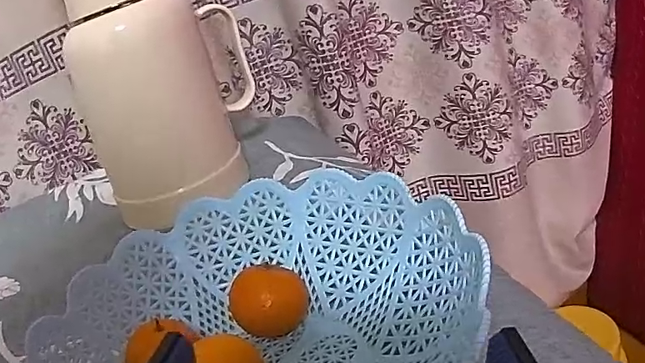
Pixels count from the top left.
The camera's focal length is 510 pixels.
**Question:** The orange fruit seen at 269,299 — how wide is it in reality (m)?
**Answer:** 0.04 m

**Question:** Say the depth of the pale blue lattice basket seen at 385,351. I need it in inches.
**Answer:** 9 in

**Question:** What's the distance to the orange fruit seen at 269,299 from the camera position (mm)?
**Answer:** 245 mm

